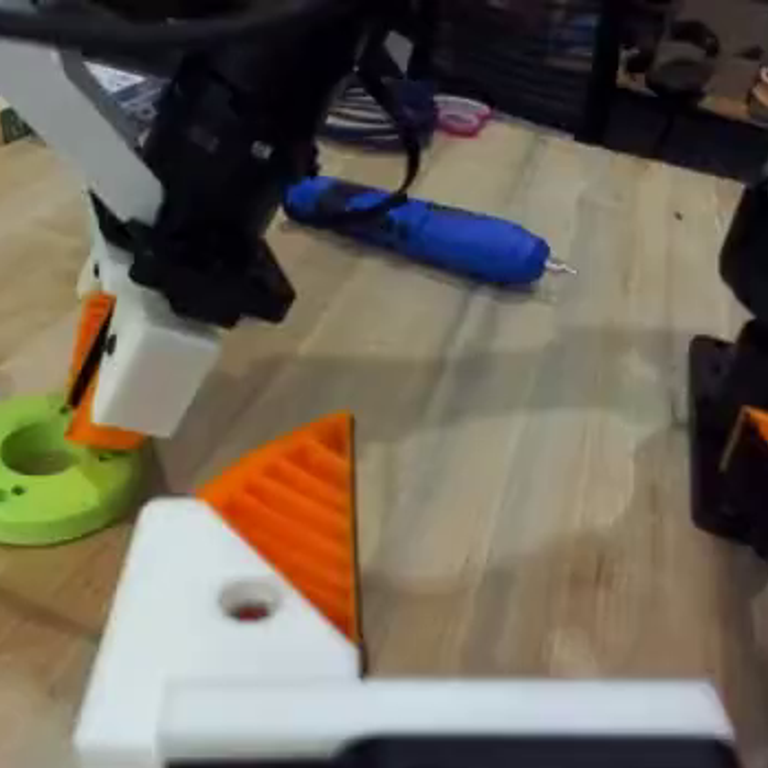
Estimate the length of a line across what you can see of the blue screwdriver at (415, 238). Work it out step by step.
True size ≈ 4.5 cm
Edges: (410, 261), (424, 201)
Size in the image = √((424 - 410)² + (261 - 201)²) = 62 px
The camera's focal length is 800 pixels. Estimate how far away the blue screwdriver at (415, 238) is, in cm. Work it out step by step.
Depth = focal length × true size / size in the image = 800 × 4.5 / 62 = 58.1 cm
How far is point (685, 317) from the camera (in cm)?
60.3
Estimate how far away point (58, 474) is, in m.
0.359
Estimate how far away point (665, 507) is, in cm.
43.0
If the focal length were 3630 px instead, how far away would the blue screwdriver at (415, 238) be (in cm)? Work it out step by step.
Depth = focal length × true size / size in the image = 3630 × 4.5 / 62 = 263.5 cm
